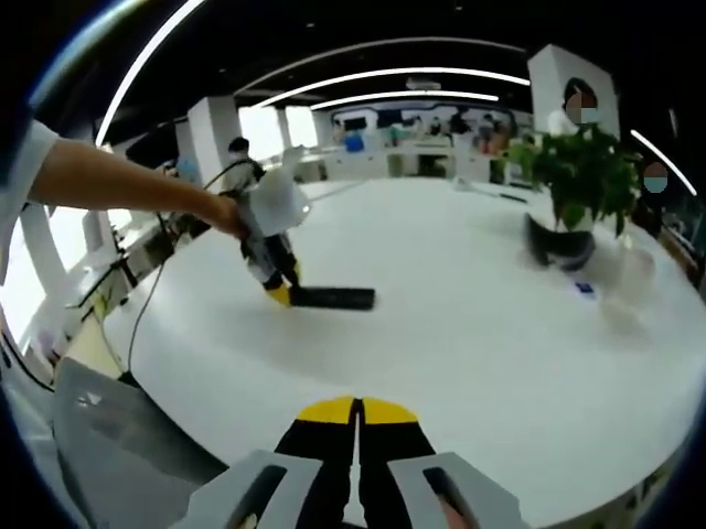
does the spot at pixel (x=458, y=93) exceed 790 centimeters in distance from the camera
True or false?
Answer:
False
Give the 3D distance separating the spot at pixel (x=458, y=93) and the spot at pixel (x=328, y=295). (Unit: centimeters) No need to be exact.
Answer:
Close to 515 centimeters.
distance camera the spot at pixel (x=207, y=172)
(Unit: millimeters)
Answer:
Its depth is about 2832 millimeters.
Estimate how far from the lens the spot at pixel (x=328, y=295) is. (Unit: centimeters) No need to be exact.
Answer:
35 centimeters from the camera.
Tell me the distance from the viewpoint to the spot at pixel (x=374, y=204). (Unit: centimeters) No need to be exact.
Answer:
Roughly 72 centimeters from the viewpoint.
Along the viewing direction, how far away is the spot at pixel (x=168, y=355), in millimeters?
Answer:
About 288 millimeters from the camera.
